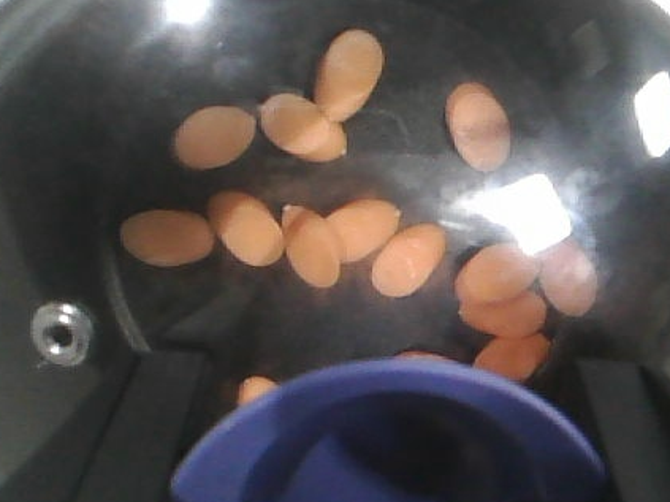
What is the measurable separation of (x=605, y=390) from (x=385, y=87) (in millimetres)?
144

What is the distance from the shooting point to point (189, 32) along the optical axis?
0.672ft

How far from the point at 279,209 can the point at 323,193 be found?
1.4 cm

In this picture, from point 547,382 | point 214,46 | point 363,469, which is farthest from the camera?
point 547,382

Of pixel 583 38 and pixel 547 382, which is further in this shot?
pixel 547 382

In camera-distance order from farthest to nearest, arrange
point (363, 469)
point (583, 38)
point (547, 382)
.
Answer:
point (547, 382), point (583, 38), point (363, 469)

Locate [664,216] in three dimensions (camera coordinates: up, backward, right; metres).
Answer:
(0.010, -0.214, 0.093)

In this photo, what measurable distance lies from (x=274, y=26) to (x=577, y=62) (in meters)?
0.08

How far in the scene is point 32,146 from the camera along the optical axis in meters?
0.19

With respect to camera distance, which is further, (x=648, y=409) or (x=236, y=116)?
(x=236, y=116)

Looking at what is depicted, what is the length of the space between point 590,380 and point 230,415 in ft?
0.16

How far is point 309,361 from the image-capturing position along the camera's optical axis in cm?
24.4

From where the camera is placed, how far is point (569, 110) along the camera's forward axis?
0.22 metres

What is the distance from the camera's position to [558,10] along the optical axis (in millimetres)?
183

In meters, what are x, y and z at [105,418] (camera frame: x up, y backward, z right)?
(-0.020, -0.095, -0.027)

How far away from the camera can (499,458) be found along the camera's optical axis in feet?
0.30

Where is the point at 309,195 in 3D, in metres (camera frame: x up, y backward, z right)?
(0.017, -0.233, -0.008)

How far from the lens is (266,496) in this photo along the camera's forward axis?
94 mm

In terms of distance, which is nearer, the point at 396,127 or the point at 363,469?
the point at 363,469

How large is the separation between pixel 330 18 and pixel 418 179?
0.05 meters

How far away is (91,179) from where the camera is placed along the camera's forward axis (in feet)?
0.71

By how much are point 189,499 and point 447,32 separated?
0.545ft

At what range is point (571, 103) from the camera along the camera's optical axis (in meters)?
0.22
